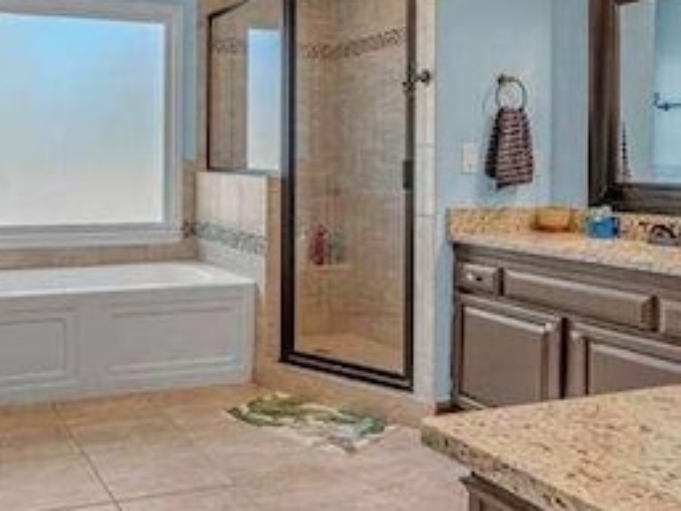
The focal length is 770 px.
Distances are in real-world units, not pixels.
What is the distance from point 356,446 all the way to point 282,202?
4.21 ft

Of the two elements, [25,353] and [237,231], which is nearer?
[25,353]

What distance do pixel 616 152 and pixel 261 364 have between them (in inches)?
73.9

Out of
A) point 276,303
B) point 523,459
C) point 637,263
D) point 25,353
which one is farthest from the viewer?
point 276,303

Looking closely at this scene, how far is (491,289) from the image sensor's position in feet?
10.9

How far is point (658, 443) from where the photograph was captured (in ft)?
3.24

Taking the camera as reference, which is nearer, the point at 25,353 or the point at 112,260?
the point at 25,353

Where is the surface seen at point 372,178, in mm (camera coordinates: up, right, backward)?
(396, 139, -4045)

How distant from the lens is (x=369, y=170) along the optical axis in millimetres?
4046

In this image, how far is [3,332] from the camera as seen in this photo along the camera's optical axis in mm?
3345

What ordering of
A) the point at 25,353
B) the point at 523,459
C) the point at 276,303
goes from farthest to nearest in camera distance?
the point at 276,303 → the point at 25,353 → the point at 523,459

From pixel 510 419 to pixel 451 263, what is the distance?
2432mm

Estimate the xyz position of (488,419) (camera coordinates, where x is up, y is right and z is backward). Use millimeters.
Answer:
(-197, 170, -1057)

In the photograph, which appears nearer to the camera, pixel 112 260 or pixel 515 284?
pixel 515 284

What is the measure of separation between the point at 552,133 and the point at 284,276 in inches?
55.8

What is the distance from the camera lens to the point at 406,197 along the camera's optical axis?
3.63m

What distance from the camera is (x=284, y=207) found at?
4.02 meters

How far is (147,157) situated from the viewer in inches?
177

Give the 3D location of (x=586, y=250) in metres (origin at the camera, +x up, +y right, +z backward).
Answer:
(0.04, 0.80, -2.95)

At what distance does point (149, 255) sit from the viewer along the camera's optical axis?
452 cm

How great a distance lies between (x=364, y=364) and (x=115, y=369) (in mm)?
1195

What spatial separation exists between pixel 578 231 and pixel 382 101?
106 cm

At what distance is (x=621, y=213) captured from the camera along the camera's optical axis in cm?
344
